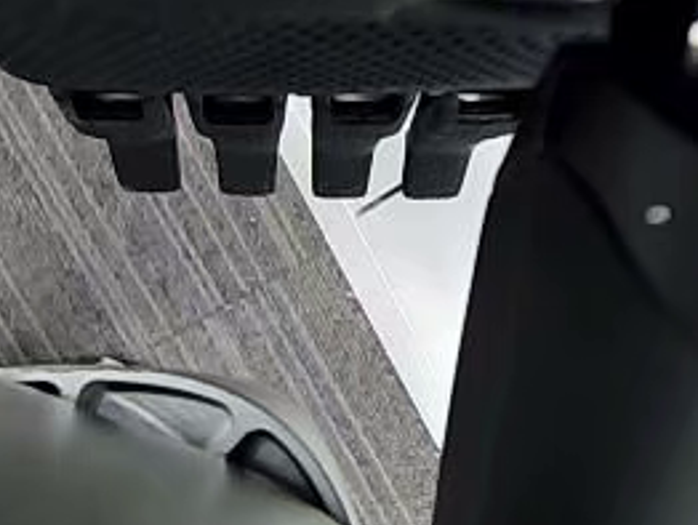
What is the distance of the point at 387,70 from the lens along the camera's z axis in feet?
0.27

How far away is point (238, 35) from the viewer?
0.08 meters

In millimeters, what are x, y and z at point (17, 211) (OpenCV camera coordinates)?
(-229, -35, 544)

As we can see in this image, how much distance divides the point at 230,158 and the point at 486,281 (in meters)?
0.07

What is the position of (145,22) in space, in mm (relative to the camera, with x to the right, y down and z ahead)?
(-18, -21, 73)

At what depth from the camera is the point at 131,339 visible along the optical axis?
0.55 metres

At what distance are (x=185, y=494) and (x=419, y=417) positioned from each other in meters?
0.53

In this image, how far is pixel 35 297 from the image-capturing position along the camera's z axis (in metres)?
0.55

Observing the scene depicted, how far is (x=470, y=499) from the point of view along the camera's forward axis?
0.212ft

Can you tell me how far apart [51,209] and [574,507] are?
54.7 centimetres

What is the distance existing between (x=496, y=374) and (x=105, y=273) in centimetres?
52.6

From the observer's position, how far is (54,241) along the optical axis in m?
0.55

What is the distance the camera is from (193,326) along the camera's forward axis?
22.17 inches

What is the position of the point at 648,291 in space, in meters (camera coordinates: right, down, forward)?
(0.017, 0.002, 0.046)

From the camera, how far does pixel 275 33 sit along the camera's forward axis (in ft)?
0.25

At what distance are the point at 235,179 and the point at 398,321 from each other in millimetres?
435

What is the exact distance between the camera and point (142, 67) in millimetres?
83

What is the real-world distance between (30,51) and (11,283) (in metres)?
0.51
